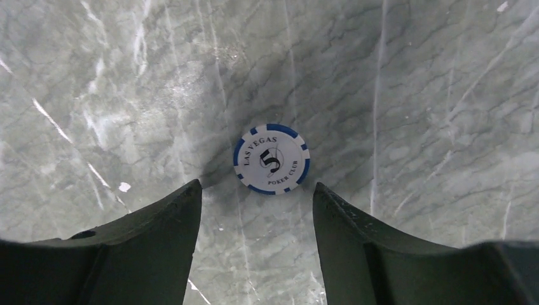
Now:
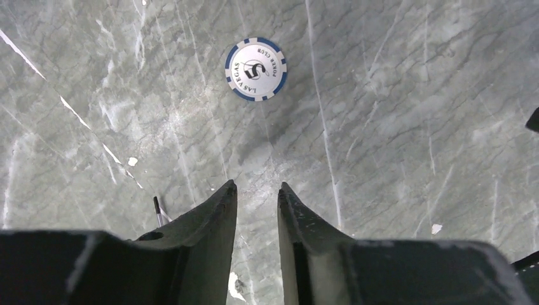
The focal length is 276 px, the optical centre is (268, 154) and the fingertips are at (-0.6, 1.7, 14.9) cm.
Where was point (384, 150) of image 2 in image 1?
[445, 210]
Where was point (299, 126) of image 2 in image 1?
[341, 170]
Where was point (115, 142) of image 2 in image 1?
[104, 162]
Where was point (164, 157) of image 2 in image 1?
[164, 186]
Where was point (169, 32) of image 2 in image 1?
[182, 28]
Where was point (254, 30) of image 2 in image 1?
[302, 38]
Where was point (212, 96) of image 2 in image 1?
[233, 120]
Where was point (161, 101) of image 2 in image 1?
[164, 119]
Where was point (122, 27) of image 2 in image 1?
[117, 15]
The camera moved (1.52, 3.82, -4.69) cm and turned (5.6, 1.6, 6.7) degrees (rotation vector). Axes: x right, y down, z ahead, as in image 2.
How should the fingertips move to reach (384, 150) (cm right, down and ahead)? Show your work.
Same point in image 1: (445, 210)
Lens distortion: small
Without the rotation = (445, 210) rotated by (-5.6, -1.6, -6.7) degrees = (445, 216)
Parallax in y = 216 - 150 = 66 px
Pixels from centre = 216 - 154 = 62 px
Depth = (focal length × move down - pixels from centre × move ahead) / parallax = (276 × 3.82 - 62 × (-4.69)) / 66 = (1054.32 - (-290.78)) / 66 = 1345.1 / 66 = 20.4 cm
Right of the camera = (x - centre x) × depth / focal length = (384 - 268) × 20.4 / 276 = 8.6 cm
Down from the camera = (y - centre y) × depth / focal length = (150 - 154) × 20.4 / 276 = -0.3 cm
From the fingertips = (right, down, depth) - fingertips = (8.6, -0.3, 20.4) - (-0.6, 1.7, 14.9) = (9.2, -2.0, 5.5) cm
Would closing now pinch that exact spot? no
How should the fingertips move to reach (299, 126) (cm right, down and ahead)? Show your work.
Same point in image 1: (341, 170)
Lens distortion: small
Without the rotation = (341, 170) rotated by (-5.6, -1.6, -6.7) degrees = (336, 189)
Parallax in y = 189 - 126 = 63 px
Pixels from centre = 189 - 154 = 35 px
Depth = (focal length × move down - pixels from centre × move ahead) / parallax = (276 × 3.82 - 35 × (-4.69)) / 63 = (1054.32 - (-164.15)) / 63 = 1218.47 / 63 = 19.3 cm
Right of the camera = (x - centre x) × depth / focal length = (299 - 268) × 19.3 / 276 = 2.2 cm
Down from the camera = (y - centre y) × depth / focal length = (126 - 154) × 19.3 / 276 = -2.0 cm
From the fingertips = (right, down, depth) - fingertips = (2.2, -2.0, 19.3) - (-0.6, 1.7, 14.9) = (2.8, -3.7, 4.4) cm
Would closing now pinch that exact spot? no
